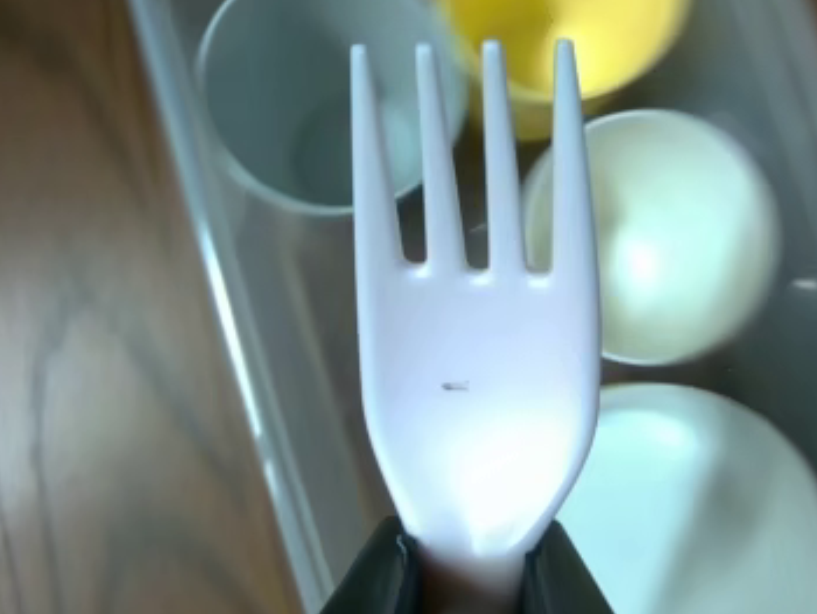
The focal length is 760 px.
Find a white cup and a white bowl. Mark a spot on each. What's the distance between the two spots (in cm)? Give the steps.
White cup: at (320, 3), depth: about 23.1 cm
White bowl: at (685, 204), depth: about 23.0 cm
Gap in the image plane: about 12.7 cm
Depth gap = 23.1 - 23.0 = 0.1 cm
Total distance = sqrt(gap in the image plane^2 + depth gap^2) = sqrt(12.7^2 + 0.1^2) = 12.7 cm
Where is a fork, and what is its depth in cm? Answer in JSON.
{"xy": [465, 496], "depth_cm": 8.6}
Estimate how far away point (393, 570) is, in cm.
7.6
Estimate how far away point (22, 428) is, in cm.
28.9
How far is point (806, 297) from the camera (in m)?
0.32
